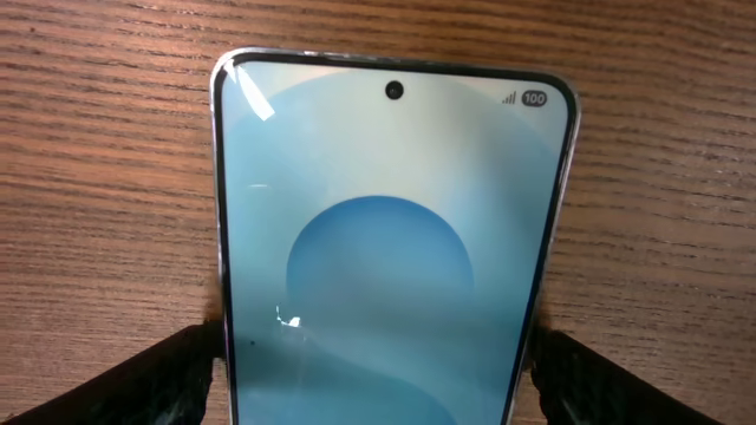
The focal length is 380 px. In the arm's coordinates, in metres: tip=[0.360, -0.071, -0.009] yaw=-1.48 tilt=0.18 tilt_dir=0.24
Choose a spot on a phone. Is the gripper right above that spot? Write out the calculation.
Phone: pixel (392, 158)
Where the gripper would land: (374, 349)
Gap right in the picture ~ 0.003 m
Gap up in the picture ~ 0.047 m
Picture right, in the arm's axes = (cos(yaw), sin(yaw)) = (cos(-1.48), sin(-1.48)) = (0.091, -0.996)
Picture up, in the arm's axes = (-sin(yaw), cos(yaw)) = (0.996, 0.091)
Move = gap right * picture right + gap up * picture up = 0.003 * (0.091, -0.996) + 0.047 * (0.996, 0.091) = (0.047, 0.001) m
Target = tip + move = (0.360, -0.071) + (0.047, 0.001) = (0.407, -0.070) m
Length of the move = sqrt(0.047**2 + 0.001**2) = 0.047 m
Lined up (within 0.02 m)? 0.047 >= 0.02, so no
